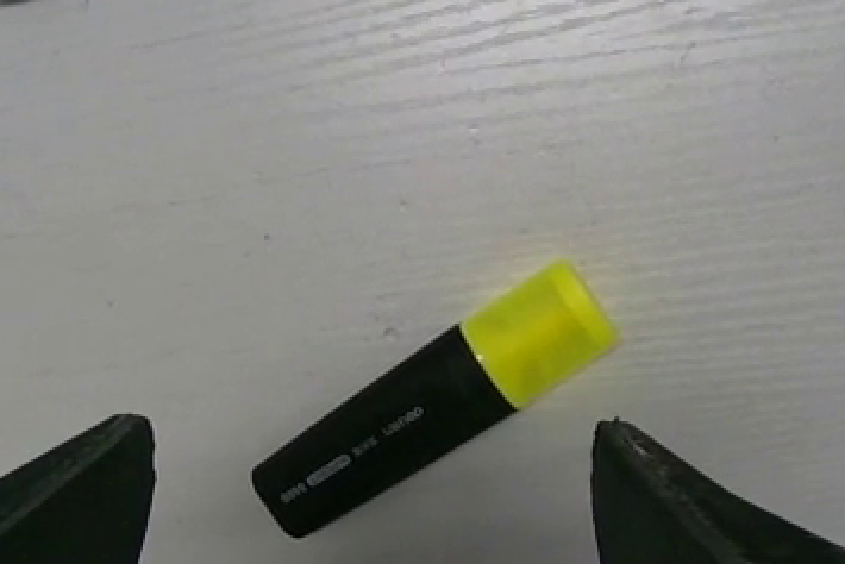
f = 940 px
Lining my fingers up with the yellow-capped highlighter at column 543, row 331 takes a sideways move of 0.04 m to the right.
